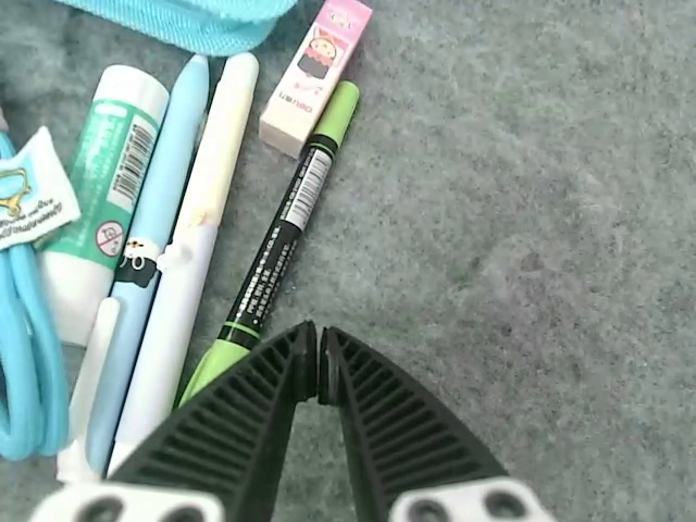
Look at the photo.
Q: Compute the depth of the glue stick near <102, 185> in camera coordinates. Measure in cm. Round it.
A: 14
Q: What's the range from the camera to the eraser near <315, 77>? Measure in cm. Round it.
A: 17
Q: Guess how far the marker near <283, 234> is from the lens. Measure in cm. Round it.
A: 15
Q: How far back from the lens is pixel <111, 303>? Measure in cm. Round it.
A: 13
Q: Judging from the image, how far is the marker near <283, 234> from the eraser near <315, 77>? Measure in cm. Round it.
A: 6
